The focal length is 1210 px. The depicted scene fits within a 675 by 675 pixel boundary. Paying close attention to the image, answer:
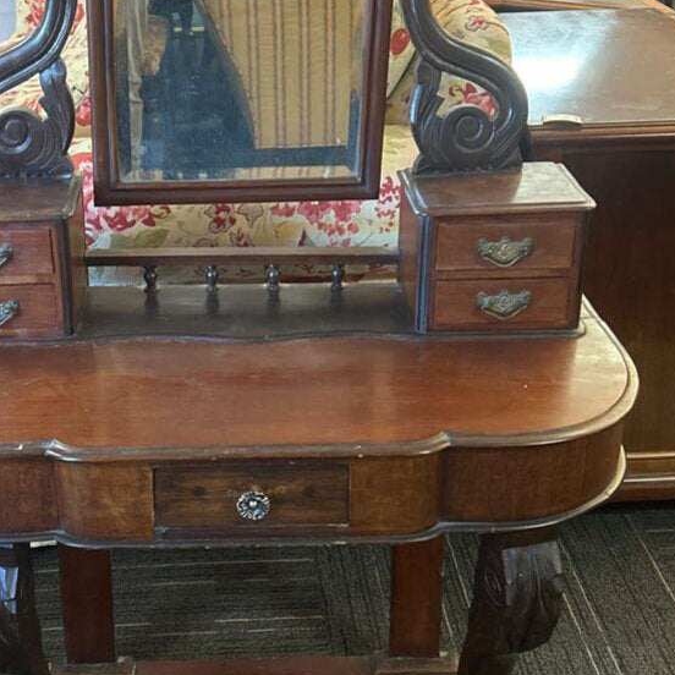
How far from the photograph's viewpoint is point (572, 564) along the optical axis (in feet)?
7.03

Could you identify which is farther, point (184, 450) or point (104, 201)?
point (104, 201)

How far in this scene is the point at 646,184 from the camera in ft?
6.43

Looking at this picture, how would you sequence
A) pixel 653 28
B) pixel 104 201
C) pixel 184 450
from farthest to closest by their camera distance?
pixel 653 28
pixel 104 201
pixel 184 450

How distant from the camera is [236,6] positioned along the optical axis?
130 cm

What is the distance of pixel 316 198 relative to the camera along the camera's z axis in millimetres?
1387

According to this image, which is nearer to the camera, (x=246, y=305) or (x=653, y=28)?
(x=246, y=305)

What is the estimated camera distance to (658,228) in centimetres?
200

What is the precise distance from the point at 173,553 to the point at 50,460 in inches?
41.7

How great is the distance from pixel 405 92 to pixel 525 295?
2.34 ft

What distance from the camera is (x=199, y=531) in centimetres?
119

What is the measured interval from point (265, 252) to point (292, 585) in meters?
0.84

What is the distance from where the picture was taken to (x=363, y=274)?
1917 millimetres

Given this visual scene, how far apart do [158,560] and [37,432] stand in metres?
1.03

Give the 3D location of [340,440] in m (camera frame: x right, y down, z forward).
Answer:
(0.00, 0.10, 1.16)

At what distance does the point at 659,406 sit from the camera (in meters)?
2.14

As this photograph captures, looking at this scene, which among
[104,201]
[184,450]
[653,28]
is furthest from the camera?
[653,28]

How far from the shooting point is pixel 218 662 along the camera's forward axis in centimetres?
177

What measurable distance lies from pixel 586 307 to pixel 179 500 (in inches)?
21.5

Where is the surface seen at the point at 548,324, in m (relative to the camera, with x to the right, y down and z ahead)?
(0.23, -0.01, 1.36)

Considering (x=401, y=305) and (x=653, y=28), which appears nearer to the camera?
(x=401, y=305)

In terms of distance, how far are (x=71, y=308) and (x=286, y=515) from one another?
337 millimetres

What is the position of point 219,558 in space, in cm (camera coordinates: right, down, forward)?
(-21, 39, 214)
